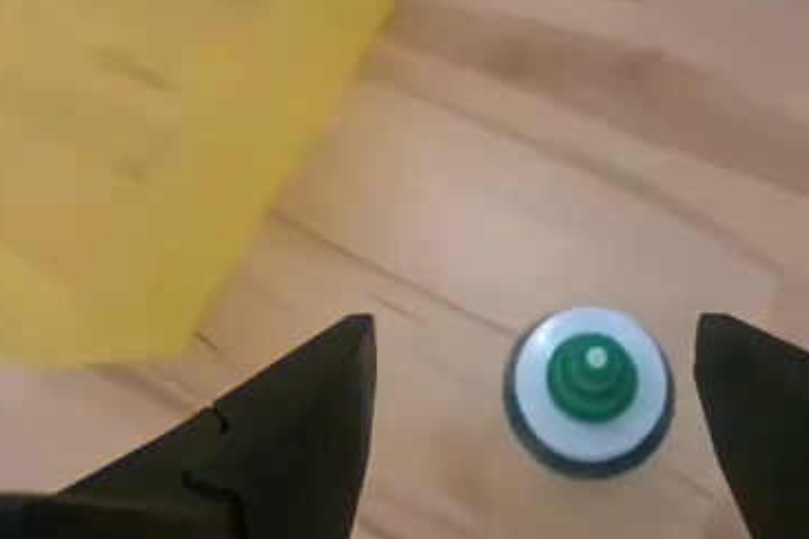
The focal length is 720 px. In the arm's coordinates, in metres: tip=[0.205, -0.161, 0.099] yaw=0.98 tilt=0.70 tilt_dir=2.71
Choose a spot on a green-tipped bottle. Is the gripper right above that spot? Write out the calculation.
Green-tipped bottle: at (588, 393)
Going straight down, the gripper lands at: (549, 396)
Gap right in the picture ≈ 0.011 m
Gap up in the picture ≈ 0.001 m
Picture right, in the arm's axes = (cos(yaw), sin(yaw)) = (cos(0.98), sin(0.98)) = (0.557, 0.830)
Picture up, in the arm's axes = (-sin(yaw), cos(yaw)) = (-0.830, 0.557)
Move = gap right × picture right + gap up × picture up = 0.011 × (0.557, 0.830) + 0.001 × (-0.830, 0.557) = (0.005, 0.010) m
Target = tip + move = (0.205, -0.161) + (0.005, 0.010) = (0.210, -0.151) m
Distance to move = √(0.005² + 0.010²) = 0.011 m
Lined up (within 0.02 m)? 0.011 < 0.02, so yes
